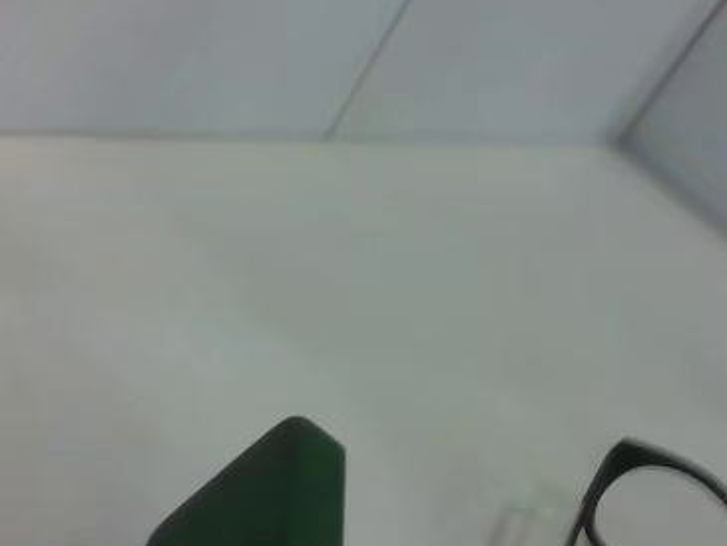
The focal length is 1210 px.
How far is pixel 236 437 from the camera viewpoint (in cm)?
41.5

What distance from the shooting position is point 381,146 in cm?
69.4

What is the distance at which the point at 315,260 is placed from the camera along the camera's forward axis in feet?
1.796

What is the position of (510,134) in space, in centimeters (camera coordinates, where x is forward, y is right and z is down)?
(83.6, 10.0, -9.4)

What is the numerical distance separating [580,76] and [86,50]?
0.457 metres

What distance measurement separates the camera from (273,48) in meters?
0.582

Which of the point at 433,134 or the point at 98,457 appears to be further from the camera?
the point at 433,134

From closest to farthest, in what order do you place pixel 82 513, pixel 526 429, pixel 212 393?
pixel 82 513 < pixel 212 393 < pixel 526 429

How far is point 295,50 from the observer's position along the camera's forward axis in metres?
0.596

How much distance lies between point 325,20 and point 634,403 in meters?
0.241

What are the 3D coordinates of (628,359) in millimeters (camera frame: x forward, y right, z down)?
(639, 139, 46)

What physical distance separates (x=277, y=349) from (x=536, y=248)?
0.263 meters

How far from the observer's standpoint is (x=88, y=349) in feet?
1.353

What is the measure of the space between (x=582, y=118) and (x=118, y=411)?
600 millimetres

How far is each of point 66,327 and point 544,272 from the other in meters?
0.329

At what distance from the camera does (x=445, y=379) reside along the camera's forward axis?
1.714ft

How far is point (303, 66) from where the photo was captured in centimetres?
61.1

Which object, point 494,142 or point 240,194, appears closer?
point 240,194

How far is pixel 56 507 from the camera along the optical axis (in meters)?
0.347

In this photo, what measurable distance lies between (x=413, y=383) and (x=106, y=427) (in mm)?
159

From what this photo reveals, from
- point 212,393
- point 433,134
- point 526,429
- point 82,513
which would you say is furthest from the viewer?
point 433,134

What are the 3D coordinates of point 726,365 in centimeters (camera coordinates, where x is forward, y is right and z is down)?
(70.5, 20.9, 5.4)

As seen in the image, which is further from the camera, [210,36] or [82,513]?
[210,36]
